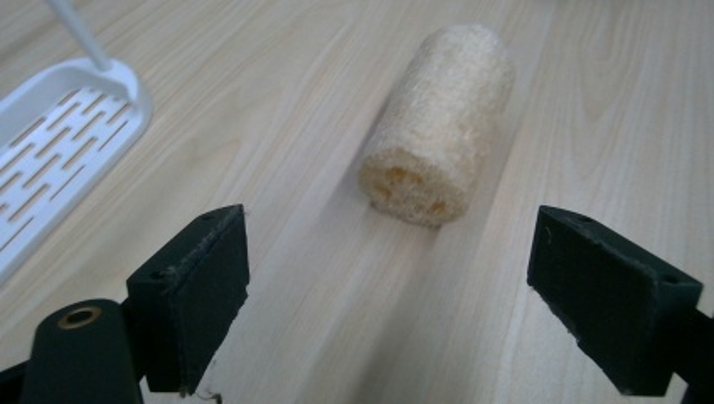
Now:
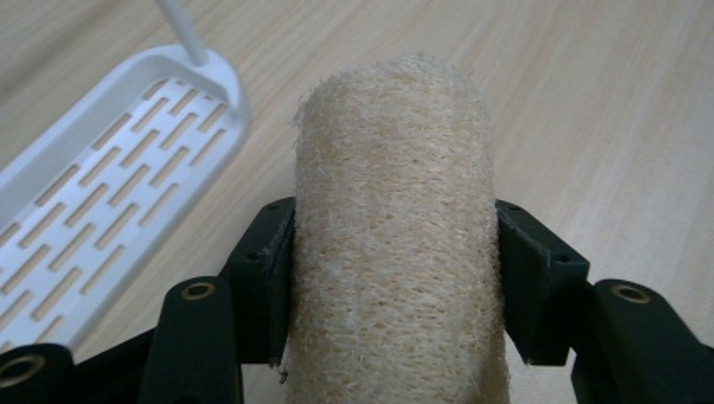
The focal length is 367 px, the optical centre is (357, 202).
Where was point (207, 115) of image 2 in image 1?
[115, 112]
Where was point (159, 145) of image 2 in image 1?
[71, 138]
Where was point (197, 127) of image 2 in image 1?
[106, 121]
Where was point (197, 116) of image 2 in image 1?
[106, 114]
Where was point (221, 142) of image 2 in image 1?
[125, 129]
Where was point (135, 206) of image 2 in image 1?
[47, 186]
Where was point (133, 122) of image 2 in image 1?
[48, 123]
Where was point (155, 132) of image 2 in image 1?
[68, 129]
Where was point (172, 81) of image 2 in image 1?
[84, 90]
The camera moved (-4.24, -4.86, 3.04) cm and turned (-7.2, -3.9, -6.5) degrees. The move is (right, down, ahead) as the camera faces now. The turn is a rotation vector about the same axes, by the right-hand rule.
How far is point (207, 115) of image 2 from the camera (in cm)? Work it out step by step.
Match in image 1: (115, 112)
Lens distortion: small
With the camera's turn undone = (115, 112) rotated by (7.2, 3.9, 6.5) degrees = (154, 40)
Parallax in y = 40 − 115 = -75 px
Pixels from centre = 40 − 202 = -162 px
Depth = (focal length × move down − pixels from centre × move ahead) / parallax = (367 × (-4.86) − (-162) × 3.04) / (-75) = (-1783.62 − (-492.48)) / (-75) = -1291.14 / (-75) = 17.2 cm
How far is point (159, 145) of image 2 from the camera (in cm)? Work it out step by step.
Match in image 1: (71, 138)
Lens distortion: small
With the camera's turn undone = (71, 138) rotated by (7.2, 3.9, 6.5) degrees = (111, 63)
Parallax in y = 63 − 145 = -82 px
Pixels from centre = 63 − 202 = -139 px
Depth = (focal length × move down − pixels from centre × move ahead) / parallax = (367 × (-4.86) − (-139) × 3.04) / (-82) = (-1783.62 − (-422.56)) / (-82) = -1361.06 / (-82) = 16.6 cm
